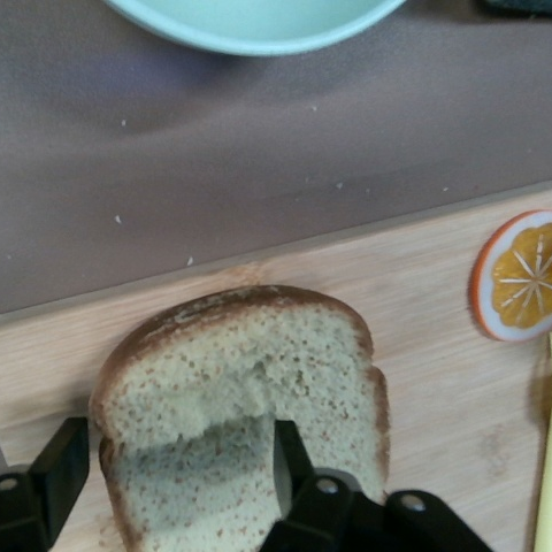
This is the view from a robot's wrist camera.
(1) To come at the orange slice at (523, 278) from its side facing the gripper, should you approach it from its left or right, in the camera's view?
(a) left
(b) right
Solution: (a) left
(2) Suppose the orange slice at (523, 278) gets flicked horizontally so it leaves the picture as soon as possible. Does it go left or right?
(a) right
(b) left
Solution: (a) right
